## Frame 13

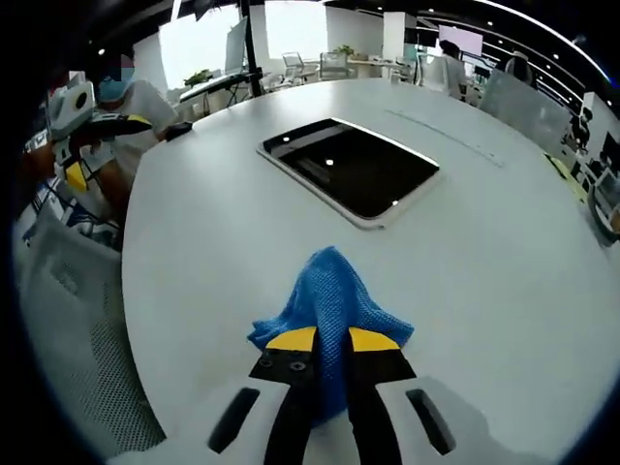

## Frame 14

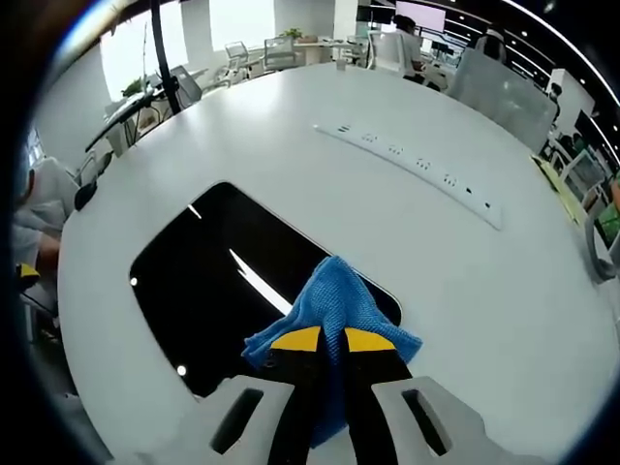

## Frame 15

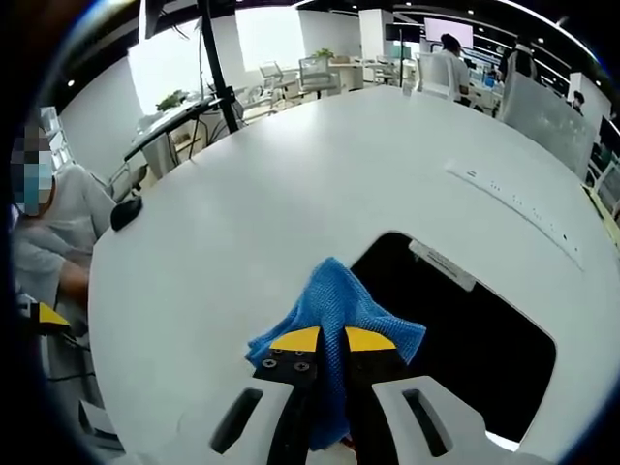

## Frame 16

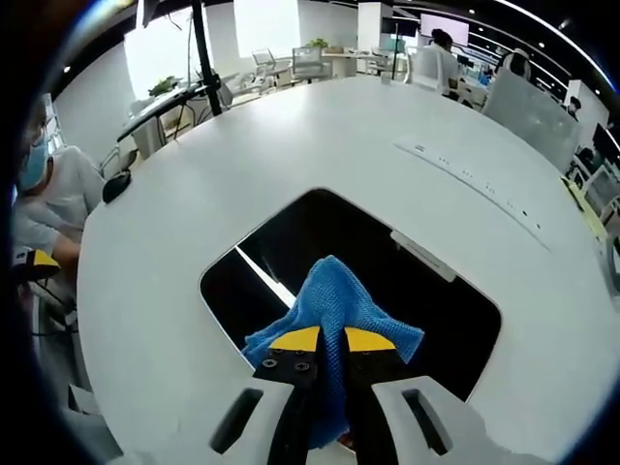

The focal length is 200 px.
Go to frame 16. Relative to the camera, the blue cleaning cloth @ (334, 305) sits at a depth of 12.0 cm.
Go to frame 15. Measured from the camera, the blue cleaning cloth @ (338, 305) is 12.0 cm away.
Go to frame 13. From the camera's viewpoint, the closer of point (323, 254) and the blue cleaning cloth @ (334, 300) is the blue cleaning cloth @ (334, 300).
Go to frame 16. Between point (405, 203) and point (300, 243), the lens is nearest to point (300, 243).
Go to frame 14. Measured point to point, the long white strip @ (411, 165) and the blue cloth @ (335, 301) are 20.8 cm apart.
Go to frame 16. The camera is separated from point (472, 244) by 17.7 cm.
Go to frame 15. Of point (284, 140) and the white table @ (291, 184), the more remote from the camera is point (284, 140).
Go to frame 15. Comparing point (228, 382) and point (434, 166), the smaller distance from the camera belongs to point (228, 382).
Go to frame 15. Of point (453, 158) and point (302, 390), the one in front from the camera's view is point (302, 390).
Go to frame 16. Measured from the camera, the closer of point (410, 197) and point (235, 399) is point (235, 399).
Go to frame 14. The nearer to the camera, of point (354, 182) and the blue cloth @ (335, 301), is the blue cloth @ (335, 301).
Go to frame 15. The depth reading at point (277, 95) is 341.1 cm.
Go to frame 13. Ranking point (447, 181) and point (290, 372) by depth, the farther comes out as point (447, 181).
